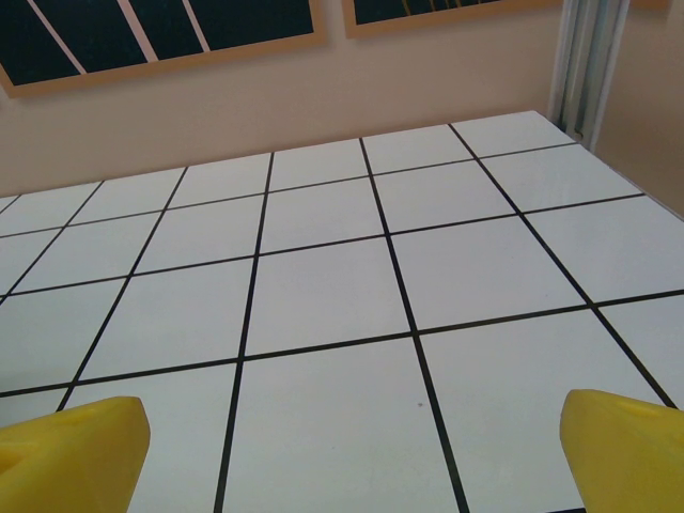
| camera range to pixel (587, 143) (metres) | 0.457 |
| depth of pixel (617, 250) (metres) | 0.266 |
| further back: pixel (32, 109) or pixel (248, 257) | pixel (32, 109) |
